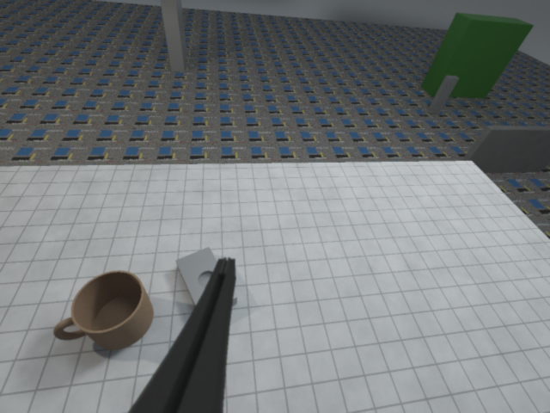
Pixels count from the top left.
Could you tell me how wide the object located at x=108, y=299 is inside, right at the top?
8 centimetres.
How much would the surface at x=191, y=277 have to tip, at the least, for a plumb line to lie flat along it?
90°.
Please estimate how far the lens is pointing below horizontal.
46°.
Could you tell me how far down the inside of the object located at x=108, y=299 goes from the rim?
7 centimetres.
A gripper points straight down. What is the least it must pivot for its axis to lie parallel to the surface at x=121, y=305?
90°.
